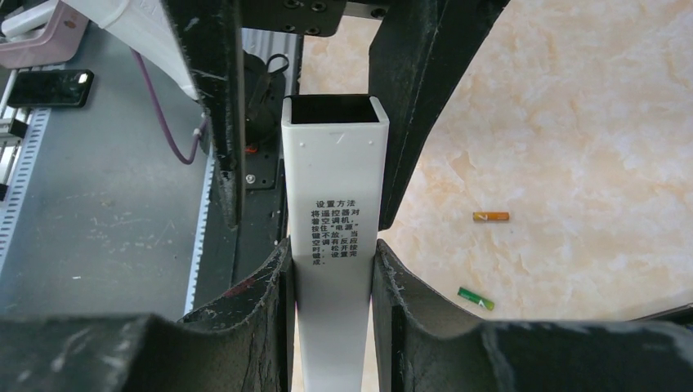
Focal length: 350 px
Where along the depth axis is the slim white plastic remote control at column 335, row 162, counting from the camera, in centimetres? Close to 9.7 centimetres.
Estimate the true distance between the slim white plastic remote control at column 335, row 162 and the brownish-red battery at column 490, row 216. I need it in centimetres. Roughly 40.0 centimetres in a straight line.
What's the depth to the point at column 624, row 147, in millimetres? About 447 millimetres from the camera.
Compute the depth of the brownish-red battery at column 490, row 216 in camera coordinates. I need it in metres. 0.450 metres from the camera.
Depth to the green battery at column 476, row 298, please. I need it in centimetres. The green battery at column 476, row 298 sits about 42.5 centimetres away.
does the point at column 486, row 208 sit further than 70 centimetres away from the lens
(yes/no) no
